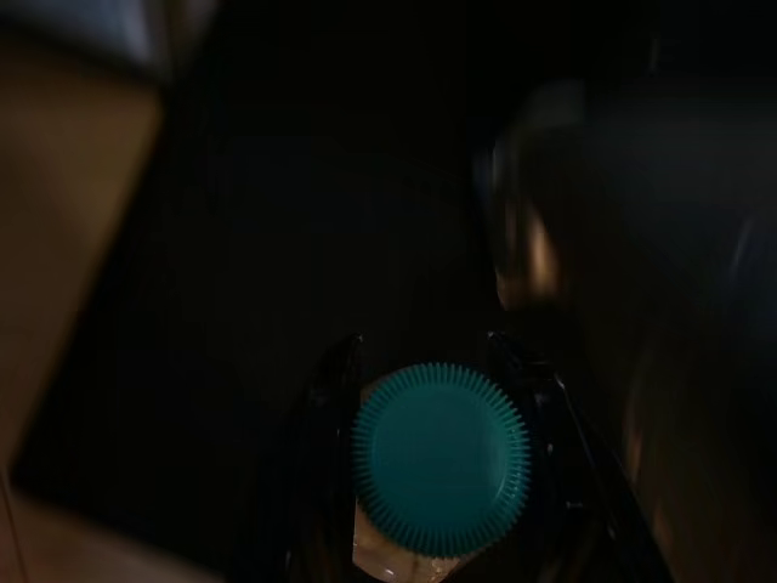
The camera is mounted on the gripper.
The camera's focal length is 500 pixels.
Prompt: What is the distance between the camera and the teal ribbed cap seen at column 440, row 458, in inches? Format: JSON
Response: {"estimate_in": 3.0}

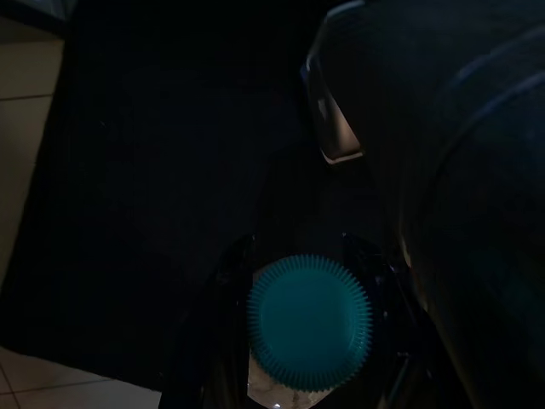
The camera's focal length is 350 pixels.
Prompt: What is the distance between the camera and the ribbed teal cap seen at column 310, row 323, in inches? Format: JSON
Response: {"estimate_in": 3.1}

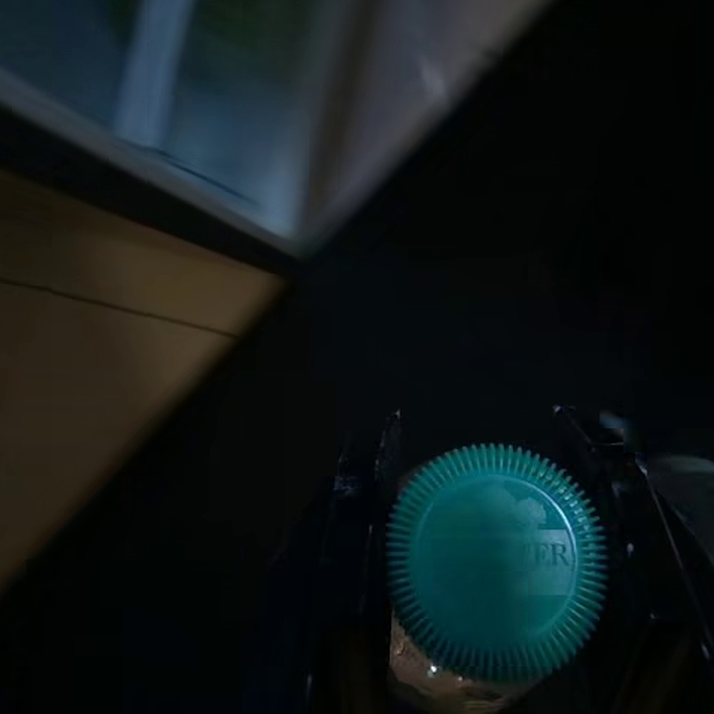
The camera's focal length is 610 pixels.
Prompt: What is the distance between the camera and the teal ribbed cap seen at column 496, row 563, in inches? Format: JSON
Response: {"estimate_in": 2.9}

